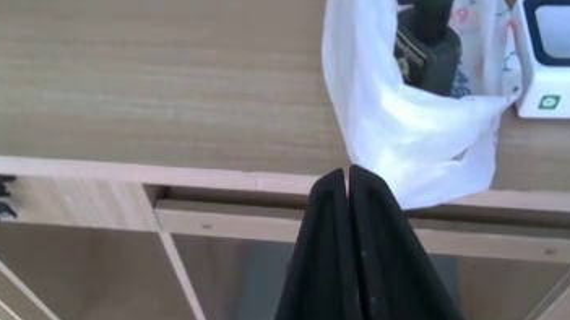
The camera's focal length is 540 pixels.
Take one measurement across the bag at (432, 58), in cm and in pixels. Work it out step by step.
Real size ~ 18.2 cm
Endpoints: (322, 58), (517, 58)
Size in the image = 517 - 322 = 195 px
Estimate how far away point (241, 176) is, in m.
0.494
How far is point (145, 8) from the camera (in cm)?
62.3
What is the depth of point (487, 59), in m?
0.507
